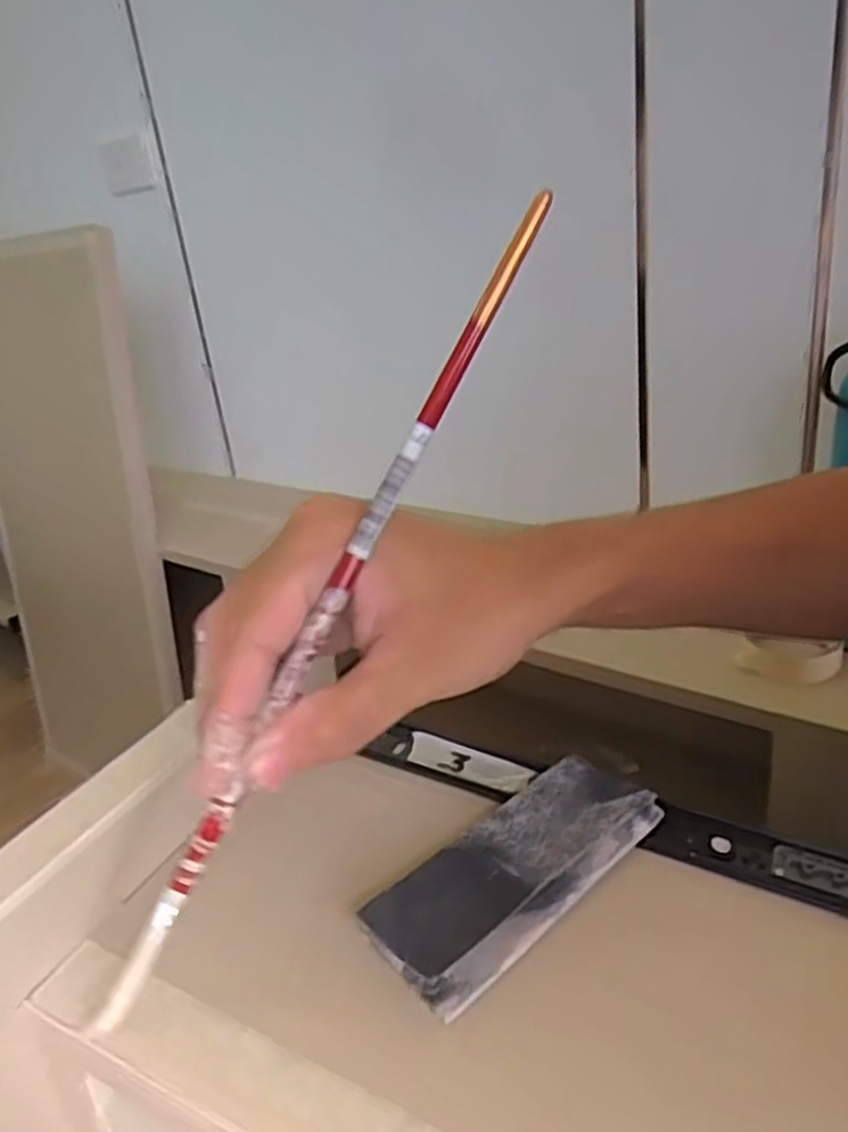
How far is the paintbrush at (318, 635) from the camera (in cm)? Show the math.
Edges: (549, 188), (102, 1031)
True size parallel to the image plane ≈ 29.5 cm
Apparent size = sqrt((549 - 102)^2 + (1031 - 188)^2) = 954 px
Focal length ≈ 790 px
Depth = focal length * true size / apparent size = 790 * 29.5 / 954 = 24.4 cm
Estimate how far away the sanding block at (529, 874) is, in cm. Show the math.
Edges: (399, 973), (613, 774)
True size parallel to the image plane ≈ 10.6 cm
Apparent size = sqrt((613 - 399)^2 + (973 - 774)^2) = 292 px
Depth = focal length * true size / apparent size = 790 * 10.6 / 292 = 28.7 cm
